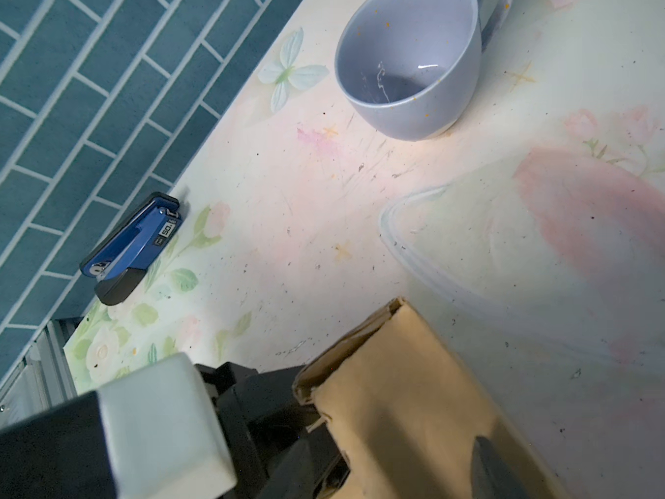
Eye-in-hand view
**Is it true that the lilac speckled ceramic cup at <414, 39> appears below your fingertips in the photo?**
No.

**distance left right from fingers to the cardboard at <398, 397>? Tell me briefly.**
For the cardboard at <398, 397>: 0.2 inches to the right.

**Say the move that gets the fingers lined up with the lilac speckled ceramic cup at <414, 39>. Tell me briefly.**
Jog 1.0 inches to the right and 4.8 inches up.

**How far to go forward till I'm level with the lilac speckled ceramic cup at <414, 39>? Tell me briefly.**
That'd be 11.0 inches.

